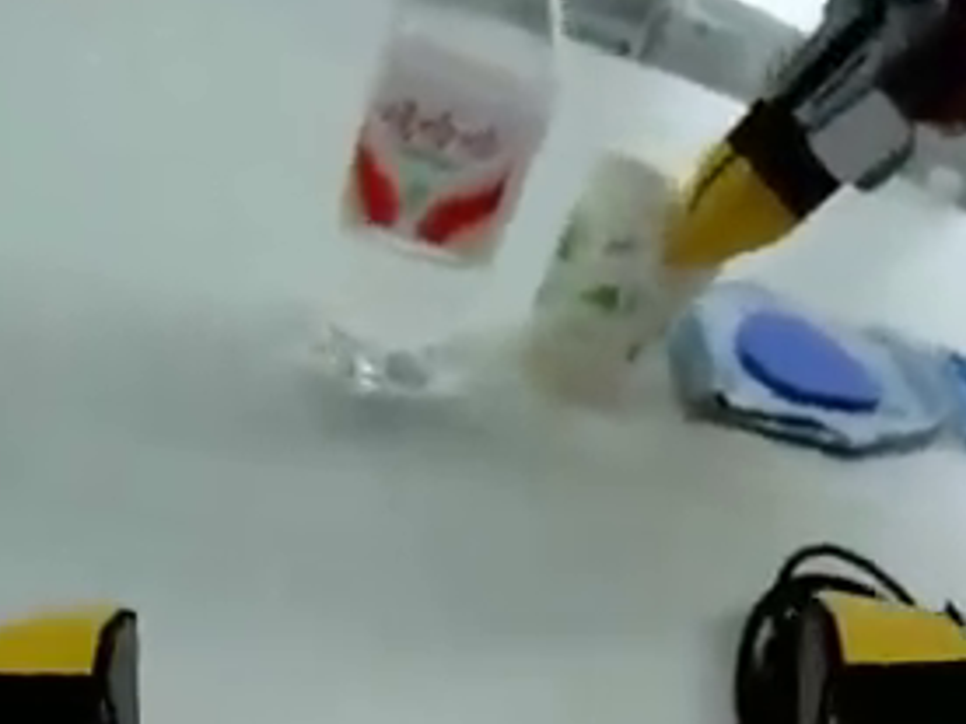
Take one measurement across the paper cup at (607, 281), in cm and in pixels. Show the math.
True span ~ 5.3 cm
Endpoints: (554, 255), (676, 316)
Apparent span = sqrt((676 - 554)**2 + (316 - 255)**2) = 136 px
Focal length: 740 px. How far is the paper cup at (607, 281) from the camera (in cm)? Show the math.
Distance = focal length * true span / apparent span = 740 * 5.3 / 136 = 28.8 cm
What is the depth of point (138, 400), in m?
0.218
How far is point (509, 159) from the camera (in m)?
0.215
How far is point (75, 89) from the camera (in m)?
0.392
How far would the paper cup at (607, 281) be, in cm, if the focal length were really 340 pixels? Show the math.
Distance = focal length * true span / apparent span = 340 * 5.3 / 136 = 13.2 cm
